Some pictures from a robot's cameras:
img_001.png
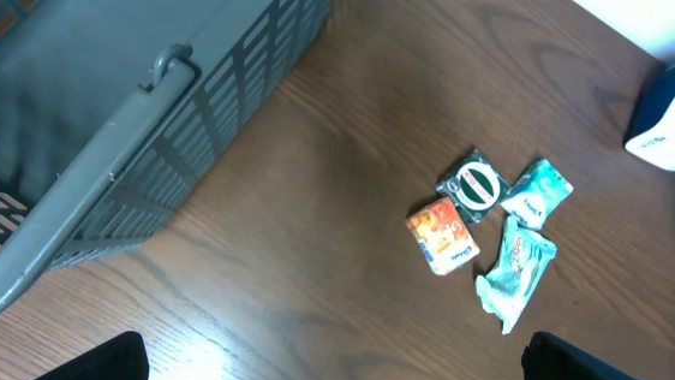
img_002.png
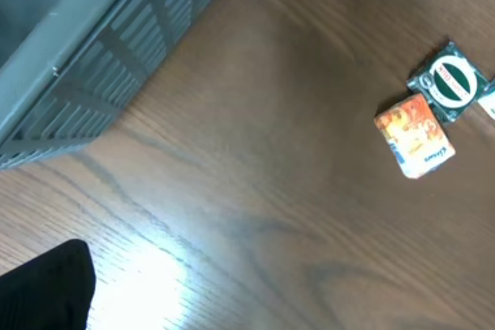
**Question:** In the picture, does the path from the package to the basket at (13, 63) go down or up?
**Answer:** up

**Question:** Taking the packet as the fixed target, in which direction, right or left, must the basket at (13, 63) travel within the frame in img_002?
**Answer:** right

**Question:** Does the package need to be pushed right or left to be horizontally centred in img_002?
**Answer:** left

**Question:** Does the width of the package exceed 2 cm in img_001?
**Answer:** yes

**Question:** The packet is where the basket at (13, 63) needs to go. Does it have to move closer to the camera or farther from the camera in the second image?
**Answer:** farther

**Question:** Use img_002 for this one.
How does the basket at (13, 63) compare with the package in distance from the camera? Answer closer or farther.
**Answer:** closer

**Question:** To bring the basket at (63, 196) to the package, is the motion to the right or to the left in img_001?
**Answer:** right

